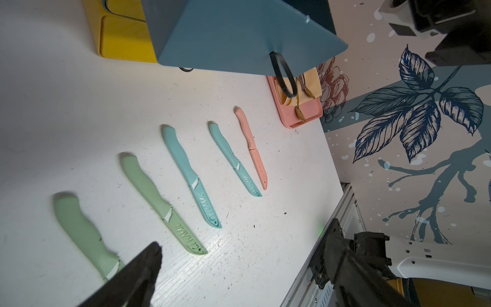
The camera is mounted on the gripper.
Q: If I wanted my jaws lined up with the knife located at (222,143), how far would I slide sideways? Tell me briefly.
A: It comes to 3.9 cm to the left.
Q: How far forward of the tool tip is the knife located at (222,143), along the tool axis? Tell me briefly.
A: 22.1 cm or so.
